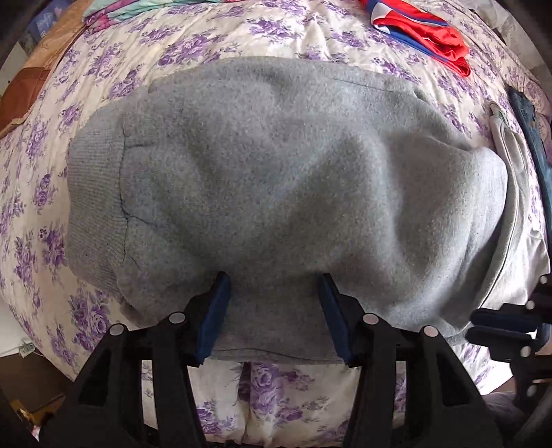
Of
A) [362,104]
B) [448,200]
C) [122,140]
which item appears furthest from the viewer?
[362,104]

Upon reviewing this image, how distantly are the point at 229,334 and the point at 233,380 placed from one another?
4.4 centimetres

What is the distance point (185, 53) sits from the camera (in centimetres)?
15.0

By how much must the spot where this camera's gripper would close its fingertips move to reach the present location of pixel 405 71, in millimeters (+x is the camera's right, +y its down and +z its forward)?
(162, -227, 41)

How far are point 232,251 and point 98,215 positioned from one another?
7.5 cm

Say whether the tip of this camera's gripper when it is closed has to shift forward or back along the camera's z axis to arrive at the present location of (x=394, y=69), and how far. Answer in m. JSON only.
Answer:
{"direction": "forward", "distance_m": 0.040}

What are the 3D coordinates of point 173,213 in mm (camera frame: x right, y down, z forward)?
(-50, -6, 96)

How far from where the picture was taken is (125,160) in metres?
0.08

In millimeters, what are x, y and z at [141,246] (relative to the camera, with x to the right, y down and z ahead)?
(-66, 10, 90)

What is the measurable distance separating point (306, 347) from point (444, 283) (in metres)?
0.11

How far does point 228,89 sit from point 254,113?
0.068 ft

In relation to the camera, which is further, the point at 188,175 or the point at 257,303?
the point at 257,303

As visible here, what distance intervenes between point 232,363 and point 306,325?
0.06 metres

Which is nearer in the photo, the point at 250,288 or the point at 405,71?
the point at 250,288

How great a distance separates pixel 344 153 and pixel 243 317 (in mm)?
110

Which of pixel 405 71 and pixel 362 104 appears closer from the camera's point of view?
pixel 362 104

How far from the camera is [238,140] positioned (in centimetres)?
9.5

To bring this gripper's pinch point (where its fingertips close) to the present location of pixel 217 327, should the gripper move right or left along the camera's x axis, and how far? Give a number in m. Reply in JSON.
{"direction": "left", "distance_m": 0.025}

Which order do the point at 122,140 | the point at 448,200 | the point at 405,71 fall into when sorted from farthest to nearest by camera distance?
1. the point at 405,71
2. the point at 448,200
3. the point at 122,140

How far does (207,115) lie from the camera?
89mm

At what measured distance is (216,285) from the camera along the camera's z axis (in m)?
0.10

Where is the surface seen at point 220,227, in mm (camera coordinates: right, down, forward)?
(-27, 1, 104)

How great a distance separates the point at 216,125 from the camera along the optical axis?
0.298ft

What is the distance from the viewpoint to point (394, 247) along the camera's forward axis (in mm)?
117

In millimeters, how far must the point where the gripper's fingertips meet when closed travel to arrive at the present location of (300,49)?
221

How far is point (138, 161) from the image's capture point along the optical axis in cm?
8.3

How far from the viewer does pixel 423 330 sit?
0.199 feet
